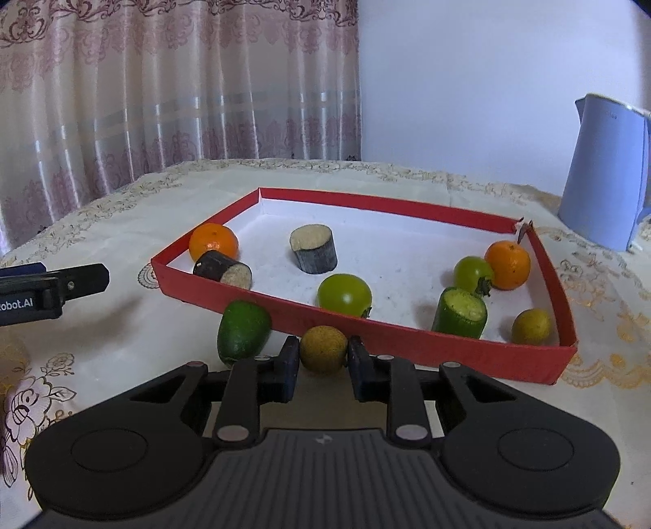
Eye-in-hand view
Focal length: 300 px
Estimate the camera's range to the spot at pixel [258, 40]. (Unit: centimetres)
78.7 centimetres

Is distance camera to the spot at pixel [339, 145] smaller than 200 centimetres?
Yes

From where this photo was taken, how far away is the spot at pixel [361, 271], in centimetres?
26.4 centimetres

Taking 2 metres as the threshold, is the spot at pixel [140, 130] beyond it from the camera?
No

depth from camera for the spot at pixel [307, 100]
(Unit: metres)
1.097 metres

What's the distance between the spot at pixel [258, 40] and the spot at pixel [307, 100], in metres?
0.356 metres

